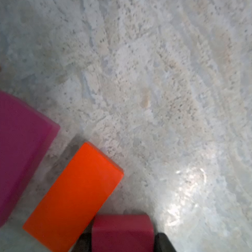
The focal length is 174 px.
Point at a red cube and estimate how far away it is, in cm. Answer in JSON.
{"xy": [122, 250], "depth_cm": 8.2}
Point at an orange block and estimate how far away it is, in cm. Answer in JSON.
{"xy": [74, 197], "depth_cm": 8.2}
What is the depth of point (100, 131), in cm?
9.3
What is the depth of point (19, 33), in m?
0.089
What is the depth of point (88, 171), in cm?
8.1
